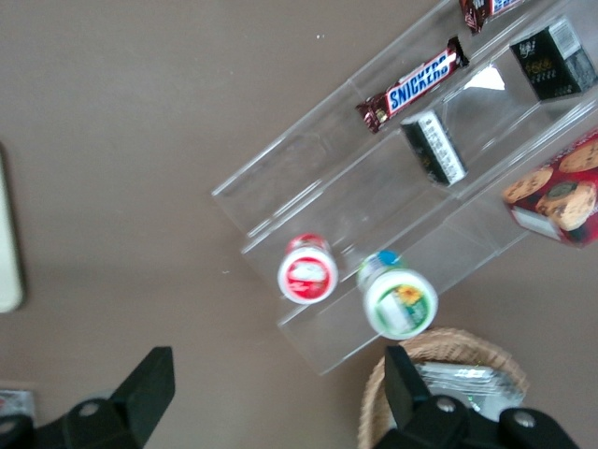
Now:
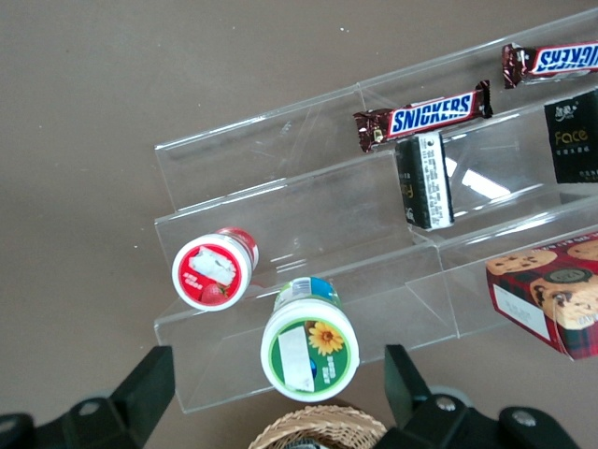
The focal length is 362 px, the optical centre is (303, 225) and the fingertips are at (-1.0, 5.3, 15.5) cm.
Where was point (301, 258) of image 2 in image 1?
[359, 237]
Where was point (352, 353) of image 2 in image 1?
[428, 297]
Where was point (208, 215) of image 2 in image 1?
[278, 233]
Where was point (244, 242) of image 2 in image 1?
[316, 245]
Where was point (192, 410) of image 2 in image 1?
[325, 371]
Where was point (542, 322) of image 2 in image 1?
[551, 230]
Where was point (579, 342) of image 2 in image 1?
[580, 236]
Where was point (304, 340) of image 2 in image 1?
[394, 301]
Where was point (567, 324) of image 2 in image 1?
[567, 227]
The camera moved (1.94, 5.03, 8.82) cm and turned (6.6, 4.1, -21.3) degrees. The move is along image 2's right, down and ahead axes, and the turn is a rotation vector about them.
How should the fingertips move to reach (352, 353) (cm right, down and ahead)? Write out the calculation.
Same point in image 1: (428, 297)
Lens distortion: small, but the parallax is too slight for a reliable depth
Estimated depth: about 19.7 cm
Right of the camera = (x - centre x) * depth / focal length = (352 - 303) * 19.7 / 362 = 2.7 cm
Down from the camera = (y - centre y) * depth / focal length = (353 - 225) * 19.7 / 362 = 7.0 cm
Offset = (right, down, depth) - fingertips = (2.7, 7.0, 19.7) - (-1.0, 5.3, 15.5) = (3.7, 1.7, 4.2) cm
Would the fingertips close on that exact spot? no
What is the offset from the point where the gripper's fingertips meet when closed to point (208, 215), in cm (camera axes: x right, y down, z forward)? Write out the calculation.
Same point in image 1: (278, 233)
Lens distortion: small
Corrected for the turn = (278, 233) rotated by (-6.6, -4.1, 21.3) degrees = (243, 260)
Parallax in y = 260 - 215 = 45 px
Pixels from centre = 260 - 225 = 35 px
Depth = (focal length * move down - pixels from centre * move ahead) / parallax = (362 * 5.03 - 35 * 8.82) / 45 = (1820.86 - 308.7) / 45 = 1512.16 / 45 = 33.6 cm
Right of the camera = (x - centre x) * depth / focal length = (208 - 303) * 33.6 / 362 = -8.8 cm
Down from the camera = (y - centre y) * depth / focal length = (215 - 225) * 33.6 / 362 = -0.9 cm
Offset = (right, down, depth) - fingertips = (-8.8, -0.9, 33.6) - (-1.0, 5.3, 15.5) = (-7.8, -6.2, 18.1) cm
Would the fingertips close on that exact spot? no
